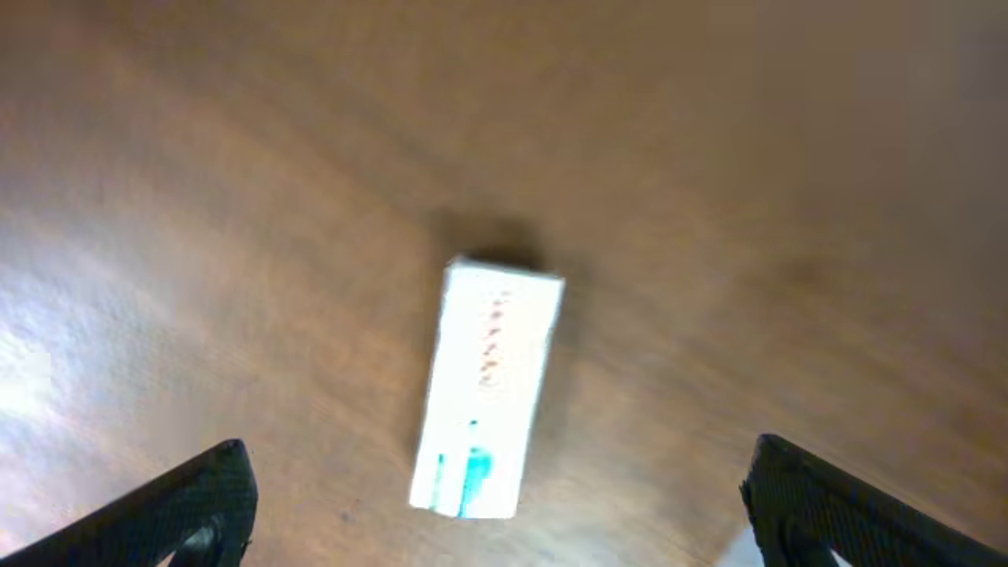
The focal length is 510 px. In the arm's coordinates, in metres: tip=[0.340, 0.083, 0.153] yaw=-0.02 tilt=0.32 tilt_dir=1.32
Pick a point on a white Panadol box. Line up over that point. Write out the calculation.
White Panadol box: at (501, 300)
Spot straight below the gripper: (480, 315)
Error right in the image ≈ 0.010 m
Error up in the image ≈ 0.007 m
Image right, in the arm's axes = (cos(yaw), sin(yaw)) = (cos(-0.02), sin(-0.02)) = (1.000, -0.020)
Image up, in the arm's axes = (-sin(yaw), cos(yaw)) = (0.020, 1.000)
Move = error right · image right + error up · image up = 0.010 · (1.000, -0.020) + 0.007 · (0.020, 1.000) = (0.010, 0.007) m
Target = tip + move = (0.340, 0.083) + (0.010, 0.007) = (0.350, 0.090) m
Length of the move = √(0.010² + 0.007²) = 0.012 m
Lined up already (within 0.02 m)? 0.012 < 0.02, so yes
